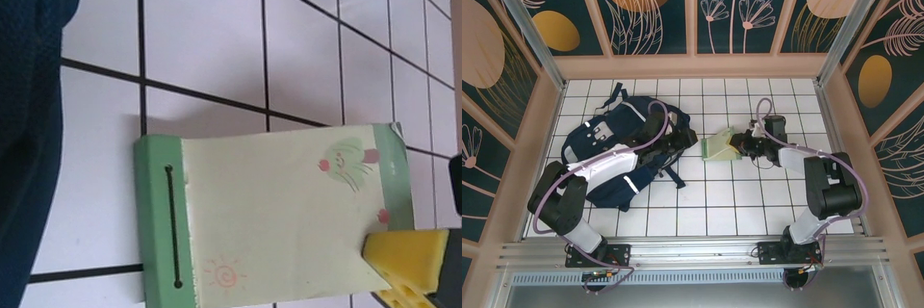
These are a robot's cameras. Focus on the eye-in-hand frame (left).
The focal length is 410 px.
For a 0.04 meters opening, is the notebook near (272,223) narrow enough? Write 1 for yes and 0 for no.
0

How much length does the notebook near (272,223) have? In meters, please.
Approximately 0.147 meters.

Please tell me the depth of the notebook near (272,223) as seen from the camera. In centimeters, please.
Approximately 21.8 centimeters.

